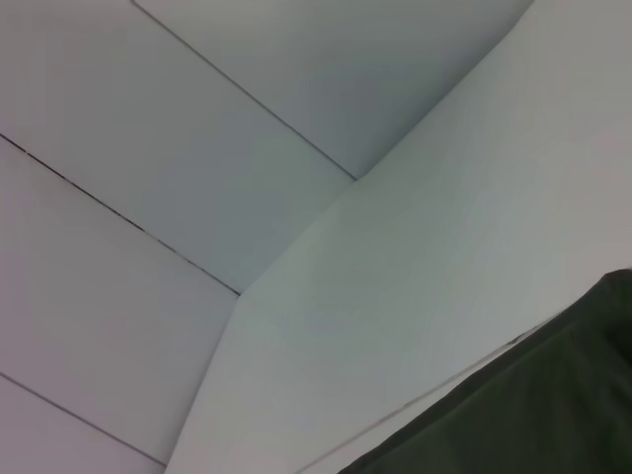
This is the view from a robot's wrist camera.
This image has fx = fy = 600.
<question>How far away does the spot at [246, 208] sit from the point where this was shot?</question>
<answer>111.3 cm.</answer>
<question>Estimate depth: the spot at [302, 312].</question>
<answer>87.7 cm.</answer>
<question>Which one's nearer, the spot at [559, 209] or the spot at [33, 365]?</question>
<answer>The spot at [559, 209].</answer>
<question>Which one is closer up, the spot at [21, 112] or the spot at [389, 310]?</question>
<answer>The spot at [389, 310].</answer>
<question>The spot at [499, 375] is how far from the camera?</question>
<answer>42.4 cm.</answer>
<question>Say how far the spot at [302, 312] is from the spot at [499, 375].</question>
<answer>47.8 cm.</answer>
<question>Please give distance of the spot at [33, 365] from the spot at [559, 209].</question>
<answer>81.5 cm.</answer>
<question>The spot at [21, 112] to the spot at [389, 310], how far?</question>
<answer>75.2 cm.</answer>
